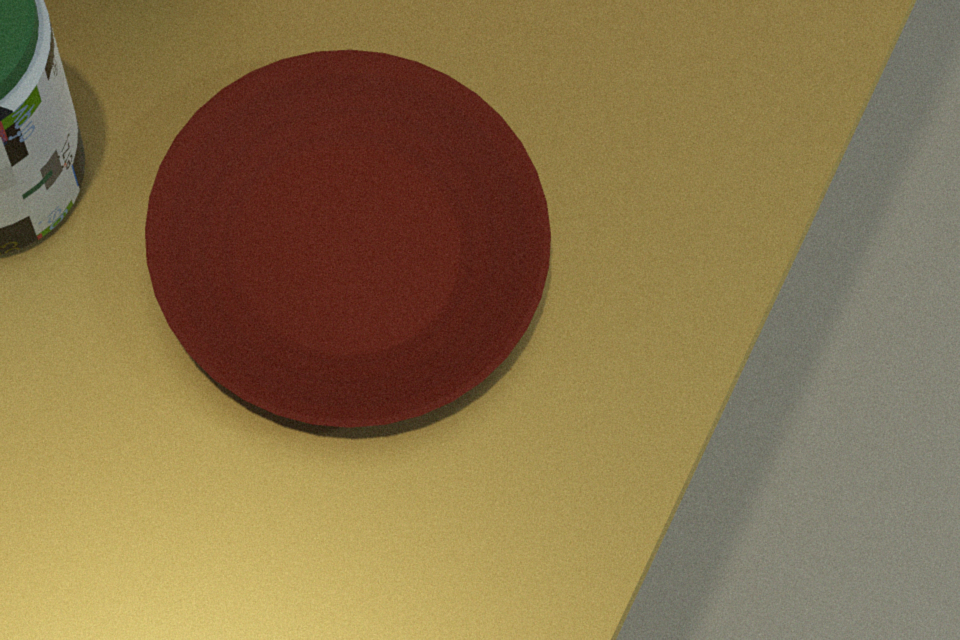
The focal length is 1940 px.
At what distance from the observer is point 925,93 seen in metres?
1.901

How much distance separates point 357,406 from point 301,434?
3.0cm

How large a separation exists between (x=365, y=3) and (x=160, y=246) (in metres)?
0.150

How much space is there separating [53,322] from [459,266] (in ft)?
0.551

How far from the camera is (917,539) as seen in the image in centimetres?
175.3

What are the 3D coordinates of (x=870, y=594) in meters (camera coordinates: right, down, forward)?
(0.348, 0.245, 1.733)

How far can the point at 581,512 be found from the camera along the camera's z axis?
30.89 inches

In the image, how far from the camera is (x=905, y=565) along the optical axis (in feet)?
5.724

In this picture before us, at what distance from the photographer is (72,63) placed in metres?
0.830

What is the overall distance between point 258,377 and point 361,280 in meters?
0.063

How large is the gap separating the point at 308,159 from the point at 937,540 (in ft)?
3.564

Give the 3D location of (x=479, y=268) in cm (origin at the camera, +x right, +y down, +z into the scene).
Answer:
(0.0, -2.1, 80.6)

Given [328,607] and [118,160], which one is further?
[118,160]

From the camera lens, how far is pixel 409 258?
81.0cm

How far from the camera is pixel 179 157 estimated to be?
797mm

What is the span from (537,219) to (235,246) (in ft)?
0.412

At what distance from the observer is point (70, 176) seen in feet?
2.571

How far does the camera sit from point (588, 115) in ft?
2.763

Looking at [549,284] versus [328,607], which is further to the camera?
[549,284]

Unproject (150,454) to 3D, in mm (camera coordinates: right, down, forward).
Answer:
(-132, 54, 778)
